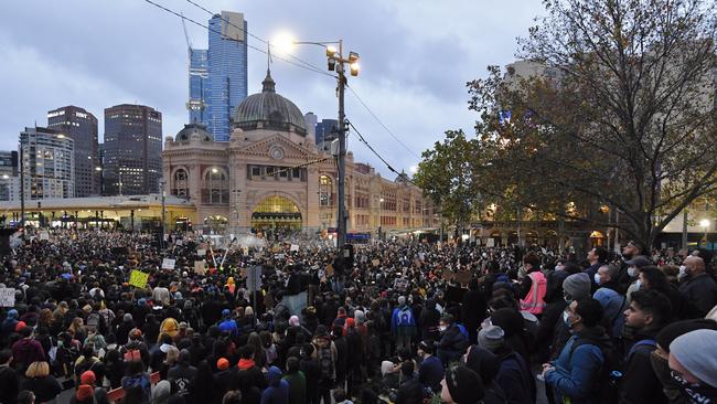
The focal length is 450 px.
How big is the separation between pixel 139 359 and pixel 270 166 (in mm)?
72681

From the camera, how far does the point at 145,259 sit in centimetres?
2436

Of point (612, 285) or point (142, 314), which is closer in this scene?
point (612, 285)

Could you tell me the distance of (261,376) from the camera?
21.1 feet

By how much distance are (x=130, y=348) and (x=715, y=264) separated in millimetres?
15310

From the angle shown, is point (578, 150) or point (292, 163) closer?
point (578, 150)

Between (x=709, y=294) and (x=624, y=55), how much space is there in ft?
31.3

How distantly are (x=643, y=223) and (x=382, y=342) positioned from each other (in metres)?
9.10

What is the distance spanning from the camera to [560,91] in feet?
49.7

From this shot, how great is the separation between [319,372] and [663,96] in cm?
1351

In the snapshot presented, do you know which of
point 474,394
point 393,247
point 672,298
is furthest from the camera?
point 393,247

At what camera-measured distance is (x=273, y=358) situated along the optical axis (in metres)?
7.95

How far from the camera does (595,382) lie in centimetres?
391

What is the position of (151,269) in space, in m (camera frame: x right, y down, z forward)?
(-8.39, 2.75, 18.22)

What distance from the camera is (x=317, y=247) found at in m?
37.5

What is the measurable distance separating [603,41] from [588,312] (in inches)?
459

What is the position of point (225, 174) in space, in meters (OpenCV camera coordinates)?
(-22.96, -4.67, 77.56)

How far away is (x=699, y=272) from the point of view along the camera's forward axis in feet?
20.2

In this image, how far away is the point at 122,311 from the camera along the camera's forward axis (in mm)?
10156

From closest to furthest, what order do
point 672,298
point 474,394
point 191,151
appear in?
point 474,394 → point 672,298 → point 191,151

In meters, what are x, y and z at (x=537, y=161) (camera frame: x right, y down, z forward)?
(5.73, -1.29, 14.35)

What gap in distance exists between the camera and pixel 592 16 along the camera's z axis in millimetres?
12930

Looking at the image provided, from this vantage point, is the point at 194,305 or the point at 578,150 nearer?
the point at 194,305
